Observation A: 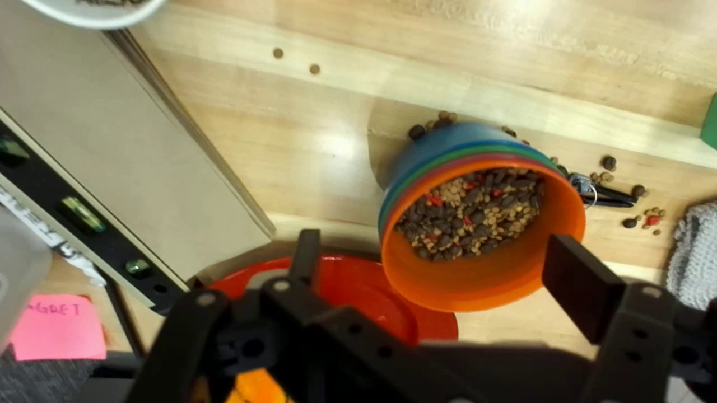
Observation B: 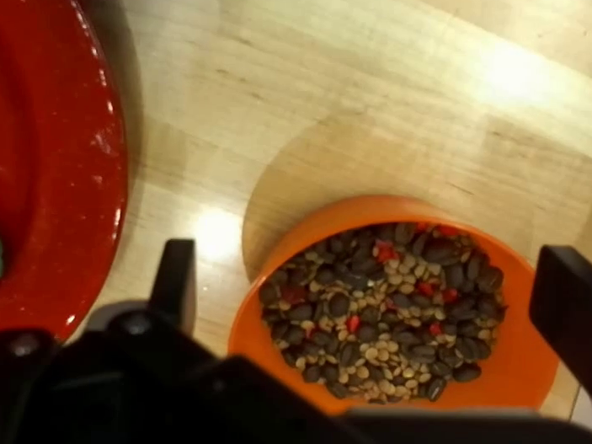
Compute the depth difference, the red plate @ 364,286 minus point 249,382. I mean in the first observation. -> 2.2 in
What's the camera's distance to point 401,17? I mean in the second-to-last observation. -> 9.0 in
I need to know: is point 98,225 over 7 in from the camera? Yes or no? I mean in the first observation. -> yes
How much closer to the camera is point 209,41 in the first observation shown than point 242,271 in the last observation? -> 1.6 in
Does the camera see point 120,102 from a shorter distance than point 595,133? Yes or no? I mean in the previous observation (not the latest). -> yes
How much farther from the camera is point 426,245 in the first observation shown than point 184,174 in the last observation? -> 1.5 in
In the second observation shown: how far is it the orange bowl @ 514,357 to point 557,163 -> 3.1 in
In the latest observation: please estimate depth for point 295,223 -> 10.3 in
